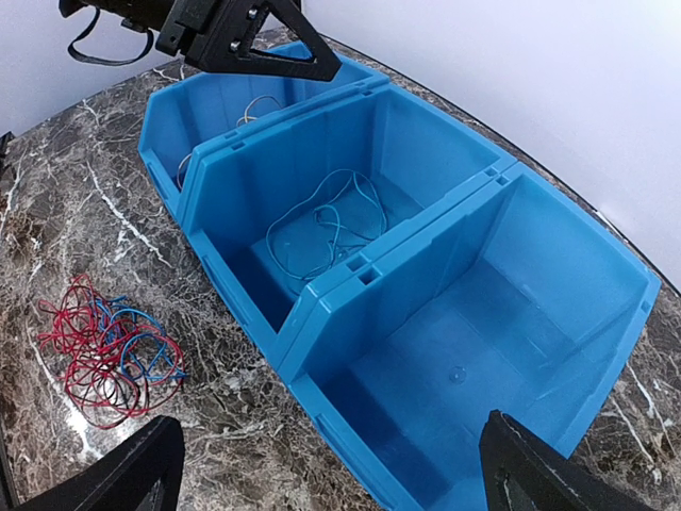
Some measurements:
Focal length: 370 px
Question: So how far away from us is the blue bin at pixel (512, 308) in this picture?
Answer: 30.5 centimetres

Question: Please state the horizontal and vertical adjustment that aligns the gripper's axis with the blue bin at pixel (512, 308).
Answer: right 16.6 centimetres, then down 8.7 centimetres

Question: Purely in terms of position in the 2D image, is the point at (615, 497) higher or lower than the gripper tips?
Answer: lower

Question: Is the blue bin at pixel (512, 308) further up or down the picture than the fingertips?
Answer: up

